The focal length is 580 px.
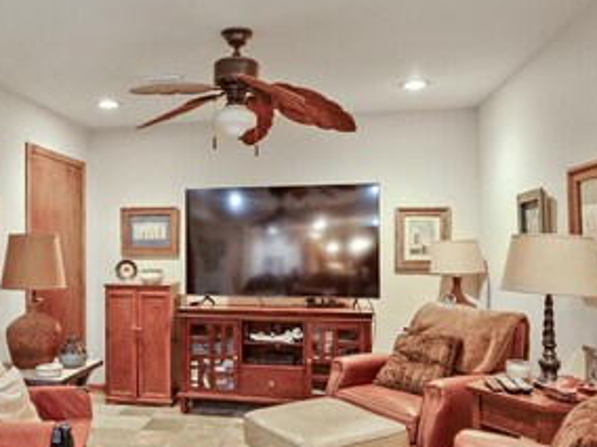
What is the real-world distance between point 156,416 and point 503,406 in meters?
2.65

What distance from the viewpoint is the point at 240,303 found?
489 centimetres

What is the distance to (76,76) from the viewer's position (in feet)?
11.4

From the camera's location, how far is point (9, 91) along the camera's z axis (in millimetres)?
3687

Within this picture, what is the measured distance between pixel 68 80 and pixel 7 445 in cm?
227

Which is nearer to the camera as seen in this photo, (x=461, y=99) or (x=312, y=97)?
(x=312, y=97)

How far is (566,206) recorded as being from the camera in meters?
3.10

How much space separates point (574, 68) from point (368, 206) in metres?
1.98

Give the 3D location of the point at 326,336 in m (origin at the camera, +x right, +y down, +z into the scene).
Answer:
(0.18, 0.88, 4.51)

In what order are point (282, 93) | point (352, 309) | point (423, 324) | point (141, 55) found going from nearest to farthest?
point (282, 93), point (141, 55), point (423, 324), point (352, 309)

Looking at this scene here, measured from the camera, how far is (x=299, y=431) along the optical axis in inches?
109

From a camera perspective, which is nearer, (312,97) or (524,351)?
(312,97)

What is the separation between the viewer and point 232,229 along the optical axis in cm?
485

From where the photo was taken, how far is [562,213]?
3.18 m

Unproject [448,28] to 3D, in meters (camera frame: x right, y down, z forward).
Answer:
(0.72, -0.97, 3.07)

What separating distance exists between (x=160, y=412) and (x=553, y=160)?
10.6 ft

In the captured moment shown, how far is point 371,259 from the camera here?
15.6 ft

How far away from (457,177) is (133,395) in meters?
3.19

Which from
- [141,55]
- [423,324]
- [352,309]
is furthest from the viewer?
[352,309]

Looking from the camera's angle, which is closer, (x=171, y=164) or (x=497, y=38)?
(x=497, y=38)

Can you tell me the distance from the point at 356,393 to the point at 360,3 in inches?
83.4

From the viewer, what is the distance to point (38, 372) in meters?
3.12

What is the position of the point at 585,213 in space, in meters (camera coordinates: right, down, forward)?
(1.27, -0.04, 2.90)
